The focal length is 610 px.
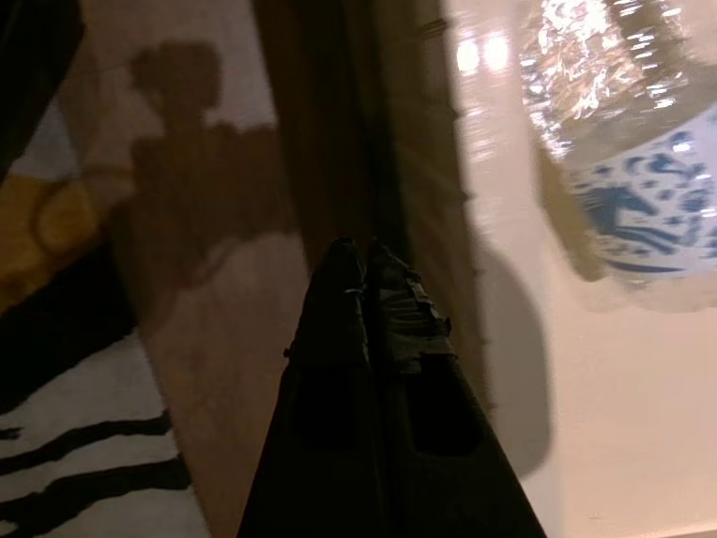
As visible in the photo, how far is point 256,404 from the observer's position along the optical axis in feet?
2.076

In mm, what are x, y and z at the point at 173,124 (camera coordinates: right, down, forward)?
(-172, -132, 549)

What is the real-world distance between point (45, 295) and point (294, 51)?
0.337 m

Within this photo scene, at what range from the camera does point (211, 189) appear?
0.569 m

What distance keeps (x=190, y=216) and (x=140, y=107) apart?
0.355 ft

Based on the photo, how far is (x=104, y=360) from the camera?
0.599 meters

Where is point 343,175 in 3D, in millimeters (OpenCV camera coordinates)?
(-16, -88, 578)

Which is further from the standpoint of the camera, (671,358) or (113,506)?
(113,506)

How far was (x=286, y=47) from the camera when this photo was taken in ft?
1.776

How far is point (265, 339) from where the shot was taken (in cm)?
61.5

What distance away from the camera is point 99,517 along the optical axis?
644 mm

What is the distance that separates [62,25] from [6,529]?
54.0 cm

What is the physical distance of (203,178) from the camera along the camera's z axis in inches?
22.25

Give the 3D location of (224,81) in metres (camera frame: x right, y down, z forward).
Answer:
(-0.122, -0.169, 0.544)

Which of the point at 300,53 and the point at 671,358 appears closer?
the point at 671,358

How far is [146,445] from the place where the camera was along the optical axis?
0.628m

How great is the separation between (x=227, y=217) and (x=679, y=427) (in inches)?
16.31

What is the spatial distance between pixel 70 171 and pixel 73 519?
1.277 ft

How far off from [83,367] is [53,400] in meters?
0.052

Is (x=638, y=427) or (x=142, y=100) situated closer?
(x=638, y=427)

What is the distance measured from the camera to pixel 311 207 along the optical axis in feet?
1.915
